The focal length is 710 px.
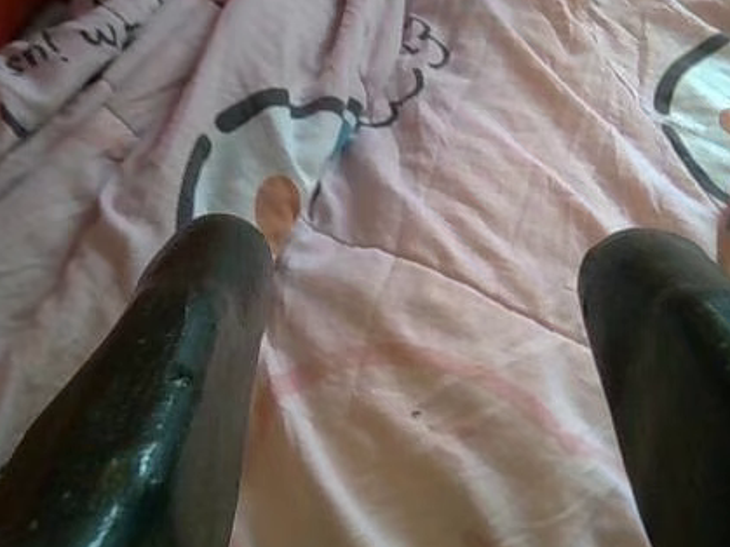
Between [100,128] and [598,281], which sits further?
[100,128]

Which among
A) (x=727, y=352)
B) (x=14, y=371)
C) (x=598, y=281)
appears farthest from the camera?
(x=14, y=371)

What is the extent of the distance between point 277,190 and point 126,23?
11.0 centimetres

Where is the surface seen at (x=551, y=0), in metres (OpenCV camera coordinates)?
(0.125, -0.184, 0.460)

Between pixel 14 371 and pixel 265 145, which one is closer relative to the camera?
pixel 14 371

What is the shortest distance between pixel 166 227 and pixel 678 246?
23.6cm

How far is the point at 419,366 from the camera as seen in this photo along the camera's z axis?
310 millimetres

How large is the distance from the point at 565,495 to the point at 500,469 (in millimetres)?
27

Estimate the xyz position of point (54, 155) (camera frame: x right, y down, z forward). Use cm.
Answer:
(-13.0, -4.9, 29.4)

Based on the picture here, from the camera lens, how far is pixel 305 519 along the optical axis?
0.29 meters

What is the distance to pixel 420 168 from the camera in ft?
1.22

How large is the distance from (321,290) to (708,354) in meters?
0.27

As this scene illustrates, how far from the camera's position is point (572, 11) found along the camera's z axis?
458mm

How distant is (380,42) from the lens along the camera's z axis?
0.41m

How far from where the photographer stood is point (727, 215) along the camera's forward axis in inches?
13.97

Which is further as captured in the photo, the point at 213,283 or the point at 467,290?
the point at 467,290

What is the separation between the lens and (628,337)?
0.09 m

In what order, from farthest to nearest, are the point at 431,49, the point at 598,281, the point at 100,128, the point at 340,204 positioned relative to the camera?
the point at 431,49, the point at 340,204, the point at 100,128, the point at 598,281

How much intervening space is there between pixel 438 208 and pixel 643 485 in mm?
278

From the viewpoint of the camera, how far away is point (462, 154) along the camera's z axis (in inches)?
14.92

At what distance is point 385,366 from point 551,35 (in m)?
0.26

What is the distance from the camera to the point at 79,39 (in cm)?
31.7

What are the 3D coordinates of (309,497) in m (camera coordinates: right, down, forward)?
(-0.023, 0.090, 0.293)
